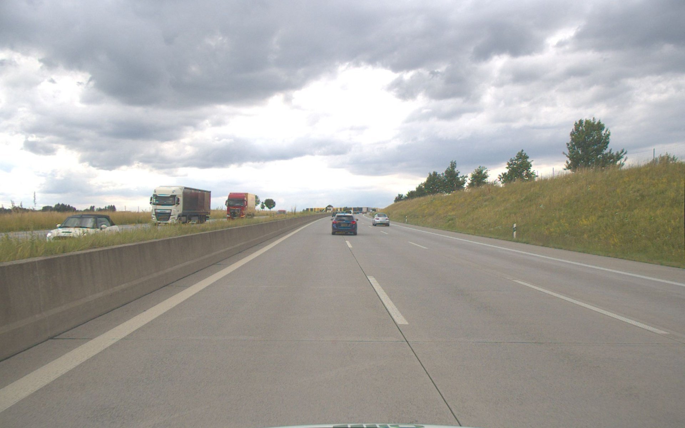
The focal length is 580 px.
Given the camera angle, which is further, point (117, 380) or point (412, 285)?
point (412, 285)

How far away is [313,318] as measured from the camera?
8.44 metres

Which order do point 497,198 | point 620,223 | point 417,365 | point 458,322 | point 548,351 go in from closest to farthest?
point 417,365 < point 548,351 < point 458,322 < point 620,223 < point 497,198

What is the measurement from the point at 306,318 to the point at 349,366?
8.71 feet

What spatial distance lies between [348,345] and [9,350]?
3.58 m

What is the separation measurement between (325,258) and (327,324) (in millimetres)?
11287

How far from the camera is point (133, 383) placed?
5138 millimetres

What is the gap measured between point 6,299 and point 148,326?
1914 millimetres

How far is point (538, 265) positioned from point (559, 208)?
29.3 metres

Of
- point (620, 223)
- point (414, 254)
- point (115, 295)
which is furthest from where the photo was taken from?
point (620, 223)

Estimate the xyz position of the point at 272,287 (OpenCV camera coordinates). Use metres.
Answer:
(-1.54, 1.50, 11.79)

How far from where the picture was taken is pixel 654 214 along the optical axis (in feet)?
100

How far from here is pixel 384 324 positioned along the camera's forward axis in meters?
8.01

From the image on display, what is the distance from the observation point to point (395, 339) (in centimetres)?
712

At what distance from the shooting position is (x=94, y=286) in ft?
27.2

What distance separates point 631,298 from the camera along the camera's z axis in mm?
10954

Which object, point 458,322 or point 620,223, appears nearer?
point 458,322

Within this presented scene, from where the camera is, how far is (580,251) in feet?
81.8

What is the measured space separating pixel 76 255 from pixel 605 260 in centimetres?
1783

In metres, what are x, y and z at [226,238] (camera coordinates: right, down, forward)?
(-4.09, 0.89, 19.27)

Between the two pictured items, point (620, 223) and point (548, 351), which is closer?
point (548, 351)

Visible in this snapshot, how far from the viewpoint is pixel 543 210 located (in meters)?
45.6

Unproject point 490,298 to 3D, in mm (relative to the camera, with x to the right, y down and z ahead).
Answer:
(2609, 1542, 10564)
